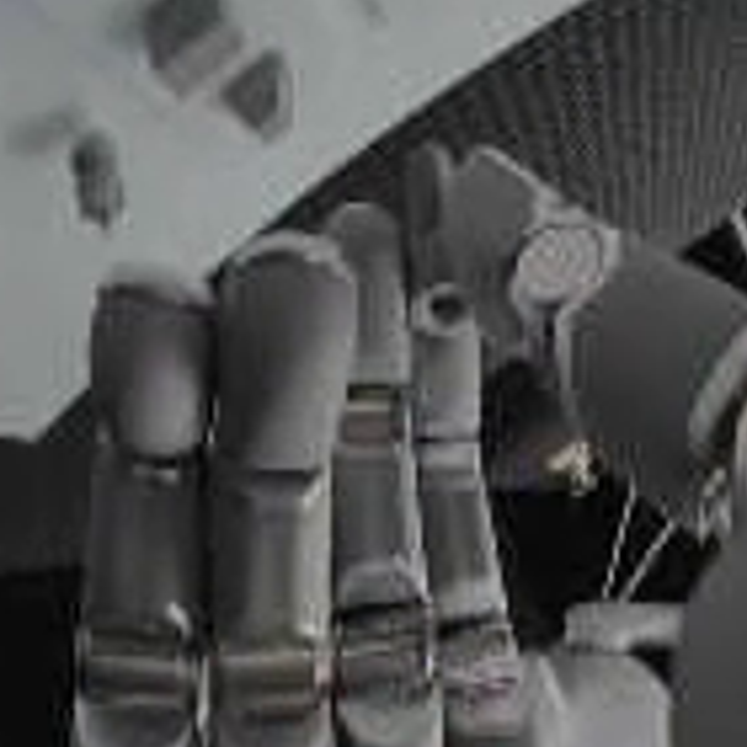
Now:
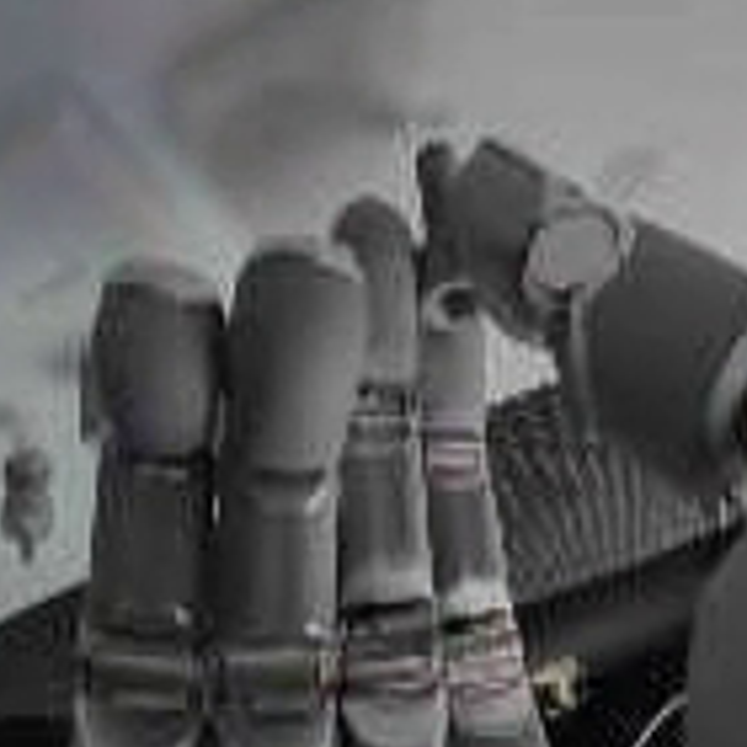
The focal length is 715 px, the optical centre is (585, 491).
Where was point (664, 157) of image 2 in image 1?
out of view
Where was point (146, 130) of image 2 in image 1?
out of view
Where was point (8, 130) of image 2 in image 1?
out of view
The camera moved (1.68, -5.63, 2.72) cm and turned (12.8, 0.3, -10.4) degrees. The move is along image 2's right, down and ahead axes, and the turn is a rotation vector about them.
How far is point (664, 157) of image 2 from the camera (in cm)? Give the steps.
In image 1: out of view, so can't triangulate
Depth ≈ 16.4 cm
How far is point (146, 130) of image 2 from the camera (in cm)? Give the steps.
In image 1: out of view, so can't triangulate
Depth ≈ 10.5 cm
